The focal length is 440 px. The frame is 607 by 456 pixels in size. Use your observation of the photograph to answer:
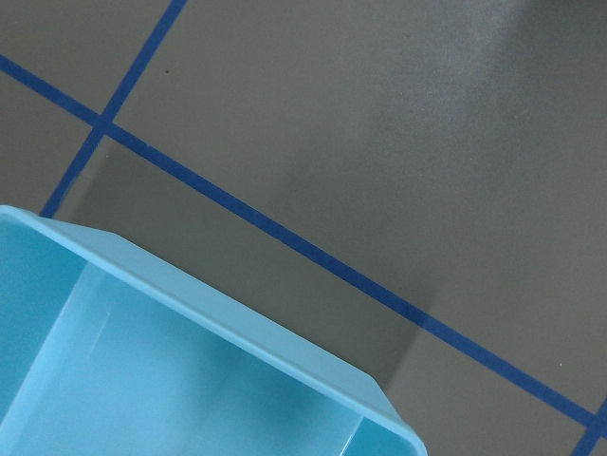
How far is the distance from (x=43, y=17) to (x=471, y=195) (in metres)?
0.341

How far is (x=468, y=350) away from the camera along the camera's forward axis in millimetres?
300

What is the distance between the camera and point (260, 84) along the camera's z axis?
31.5cm

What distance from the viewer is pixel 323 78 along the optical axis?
0.312 meters

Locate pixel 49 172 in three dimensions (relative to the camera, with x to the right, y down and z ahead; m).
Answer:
(-0.187, -0.040, 0.322)

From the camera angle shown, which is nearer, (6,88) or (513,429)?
(513,429)

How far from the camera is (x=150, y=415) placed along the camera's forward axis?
30.7 cm

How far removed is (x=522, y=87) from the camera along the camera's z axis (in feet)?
0.996

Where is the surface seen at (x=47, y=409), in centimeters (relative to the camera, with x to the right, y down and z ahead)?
(-18.2, 13.1, 31.1)

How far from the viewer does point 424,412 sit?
0.985 feet

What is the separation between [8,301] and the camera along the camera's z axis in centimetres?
25.5

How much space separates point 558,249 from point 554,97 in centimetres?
10.5

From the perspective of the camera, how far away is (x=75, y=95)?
1.060 ft

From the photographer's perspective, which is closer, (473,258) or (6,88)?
(473,258)

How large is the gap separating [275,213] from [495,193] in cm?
15.3

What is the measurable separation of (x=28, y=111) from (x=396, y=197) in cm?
27.8

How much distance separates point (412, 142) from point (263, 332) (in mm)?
165

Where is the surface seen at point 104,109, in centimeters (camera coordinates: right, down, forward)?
(-14.6, -8.6, 32.1)

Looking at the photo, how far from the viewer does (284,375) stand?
0.994 feet

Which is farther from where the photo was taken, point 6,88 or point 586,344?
point 6,88

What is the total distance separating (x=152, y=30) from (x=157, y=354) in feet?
0.769
